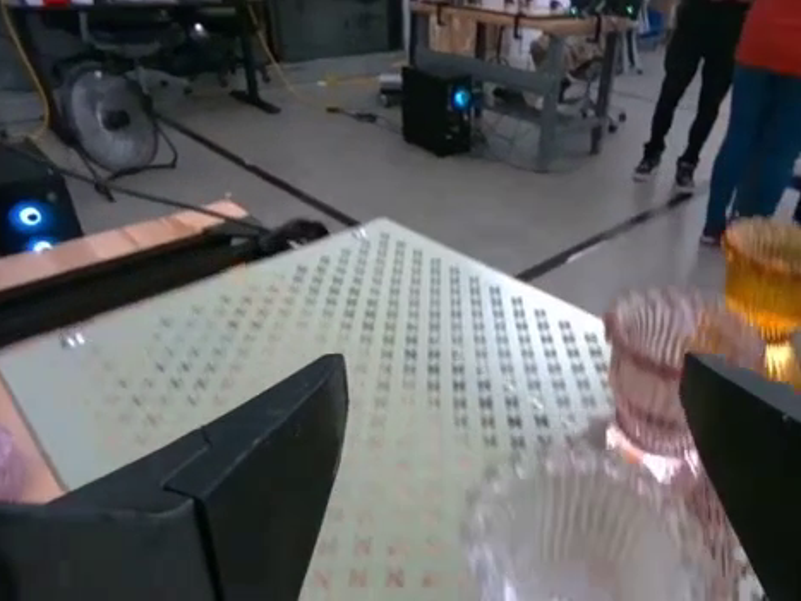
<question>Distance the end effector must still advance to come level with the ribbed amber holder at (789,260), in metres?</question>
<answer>0.074 m.</answer>
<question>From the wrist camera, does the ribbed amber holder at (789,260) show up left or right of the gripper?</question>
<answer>Easy: right.</answer>
